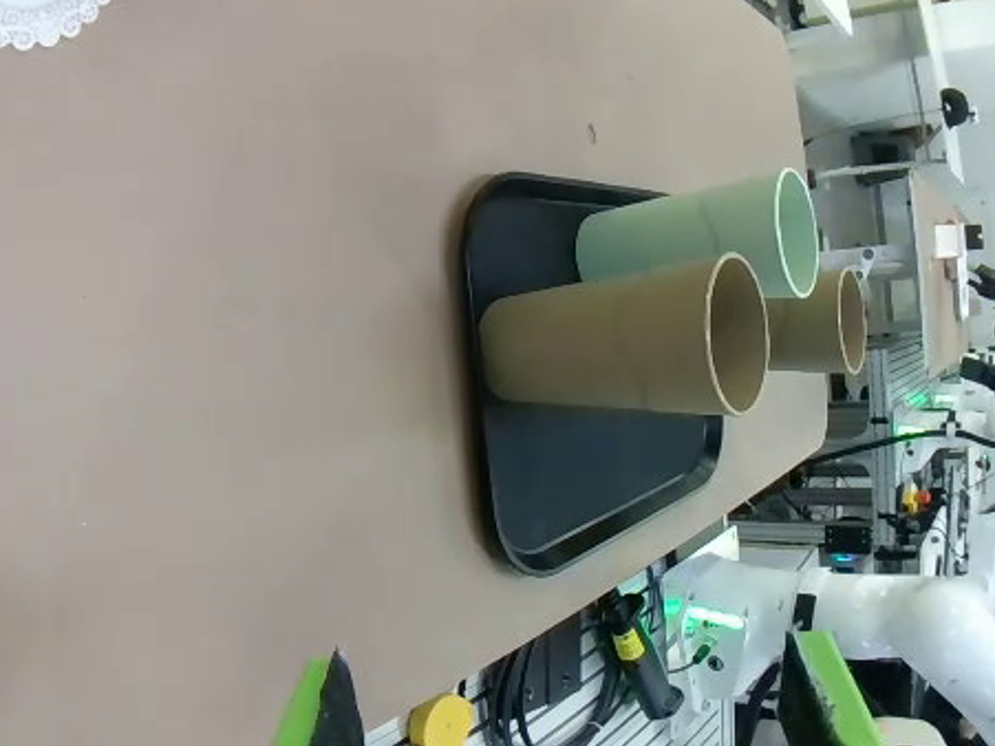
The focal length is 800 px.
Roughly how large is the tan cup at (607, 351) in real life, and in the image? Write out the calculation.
Actual size ~ 16.6 cm
Opposite edges: (486, 368), (766, 329)
Size in pixels = sqrt((766 - 486)**2 + (368 - 329)**2) = 283 px
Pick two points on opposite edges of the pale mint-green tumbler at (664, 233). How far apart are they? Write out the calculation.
Actual size ~ 17.1 cm
Opposite edges: (579, 233), (817, 233)
Size in pixels = 817 - 579 = 238 px
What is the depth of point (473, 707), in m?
0.68
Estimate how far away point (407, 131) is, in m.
0.44
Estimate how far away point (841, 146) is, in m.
4.47
